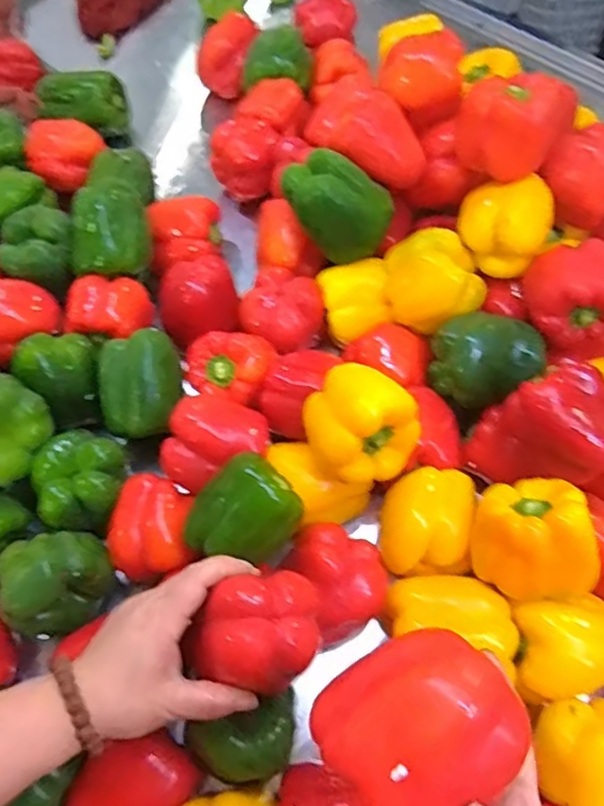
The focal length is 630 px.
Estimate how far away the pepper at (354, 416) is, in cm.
52.0
